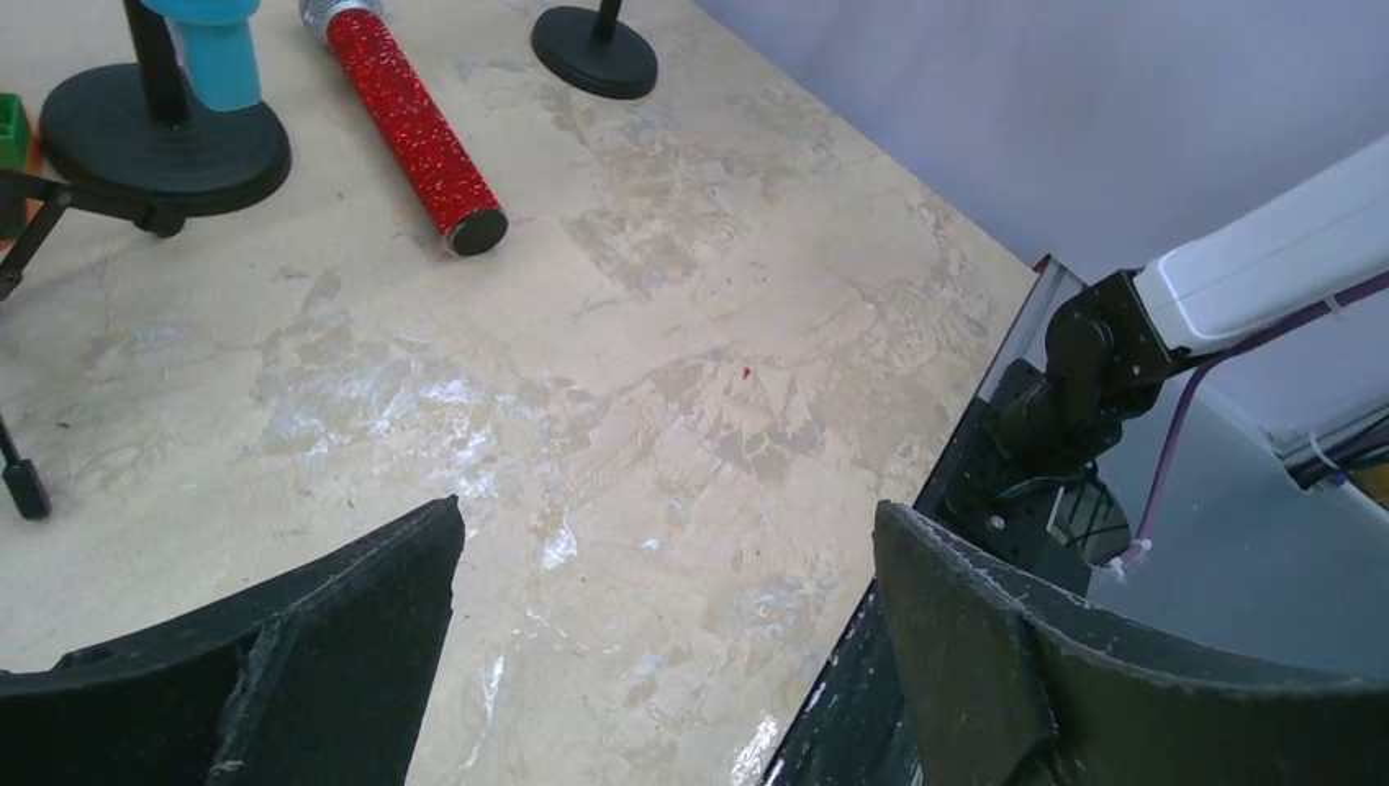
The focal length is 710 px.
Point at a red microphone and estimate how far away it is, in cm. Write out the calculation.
Location: (441, 180)
Edge pixels: (380, 134), (433, 100)
Span in the image = sqrt((433 - 380)^2 + (134 - 100)^2) = 63 px
Actual span ≈ 3.8 cm
Distance from the camera = focal length * actual span / span in the image = 710 * 3.8 / 63 = 42.8 cm
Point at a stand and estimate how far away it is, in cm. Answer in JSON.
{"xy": [595, 53], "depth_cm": 58.2}
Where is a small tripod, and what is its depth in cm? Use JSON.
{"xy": [151, 216], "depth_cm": 34.0}
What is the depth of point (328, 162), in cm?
42.5
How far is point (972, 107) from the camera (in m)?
0.68
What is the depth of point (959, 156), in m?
0.71
